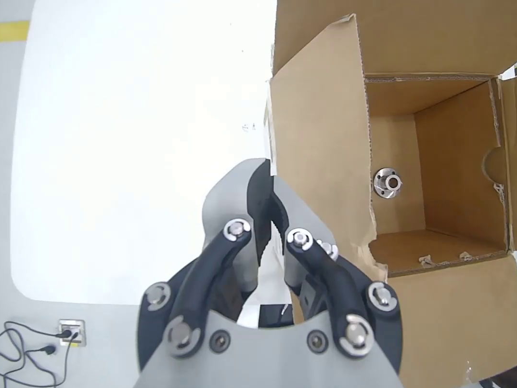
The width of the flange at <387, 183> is 5.4cm.
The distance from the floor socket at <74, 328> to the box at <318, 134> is 129.5cm.
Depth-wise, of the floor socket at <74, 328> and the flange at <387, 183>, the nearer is the flange.
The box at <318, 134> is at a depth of 19.2cm.
